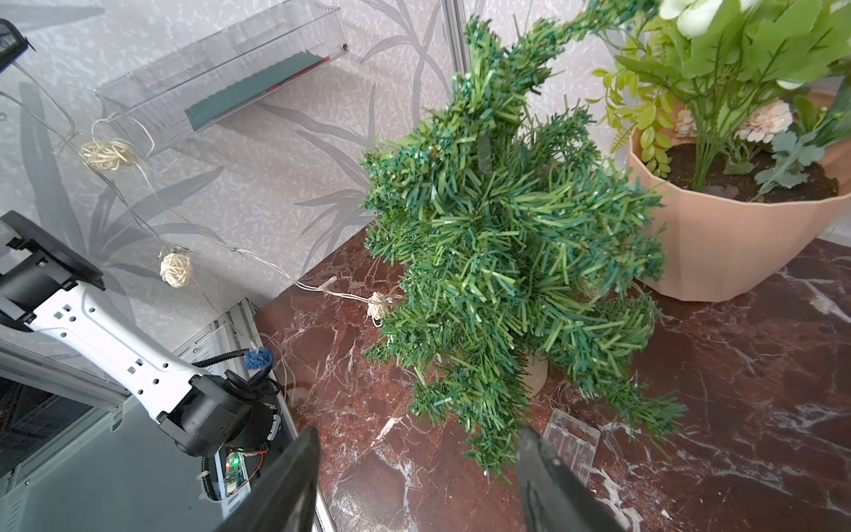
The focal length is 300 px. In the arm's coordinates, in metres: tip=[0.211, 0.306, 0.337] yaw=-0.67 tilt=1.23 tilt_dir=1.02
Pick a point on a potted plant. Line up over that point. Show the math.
Potted plant: pixel (512, 220)
Spot straight below the gripper: (509, 527)
Offset right in the image ≈ 0.051 m
Offset up in the image ≈ 0.122 m
Image right, in the arm's axes = (cos(yaw), sin(yaw)) = (cos(-0.67), sin(-0.67)) = (0.784, -0.621)
Image up, in the arm's axes = (-sin(yaw), cos(yaw)) = (0.621, 0.784)
Move = offset right × image right + offset up × image up = 0.051 × (0.784, -0.621) + 0.122 × (0.621, 0.784) = (0.116, 0.064) m
New position = tip + move = (0.211, 0.306) + (0.116, 0.064) = (0.327, 0.370) m
Distance to move = √(0.116² + 0.064²) = 0.132 m
Lined up to begin with (within 0.02 m)? 0.132 ≥ 0.02, so no
